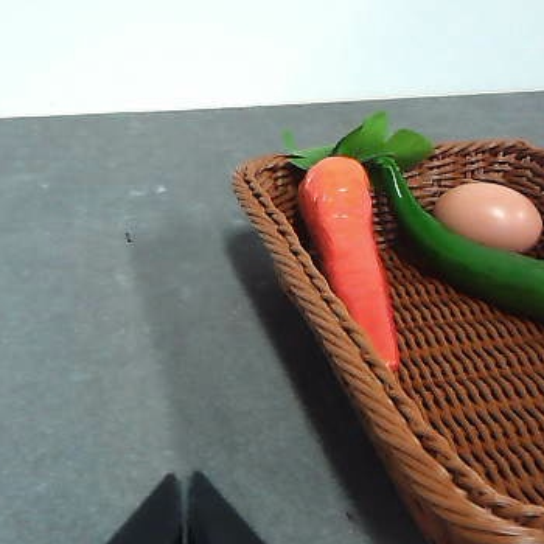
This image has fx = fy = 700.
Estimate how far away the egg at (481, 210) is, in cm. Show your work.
Real size ≈ 5.8 cm
Opposite edges: (441, 197), (542, 231)
Size in pixels = √((542 − 441)² + (231 − 197)²) = 107 px
Depth = focal length × real size ÷ size in pixels = 700 × 5.8 ÷ 107 = 37.9 cm
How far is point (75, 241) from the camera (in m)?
0.477
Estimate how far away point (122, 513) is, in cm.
27.8
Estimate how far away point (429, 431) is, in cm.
21.6
